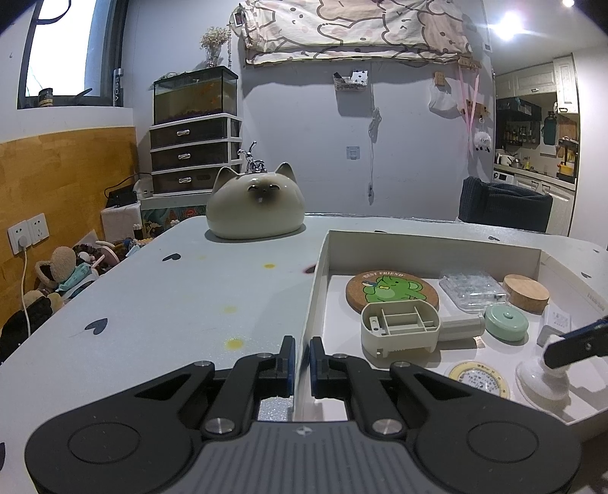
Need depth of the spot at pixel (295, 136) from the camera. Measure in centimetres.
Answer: about 108.6cm
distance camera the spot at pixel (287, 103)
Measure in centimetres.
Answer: about 102.3cm
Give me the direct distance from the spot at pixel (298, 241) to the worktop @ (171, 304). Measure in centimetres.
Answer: about 23.7cm
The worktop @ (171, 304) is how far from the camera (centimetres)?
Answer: about 28.2cm
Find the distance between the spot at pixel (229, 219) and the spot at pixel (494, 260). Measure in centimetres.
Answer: about 40.5cm
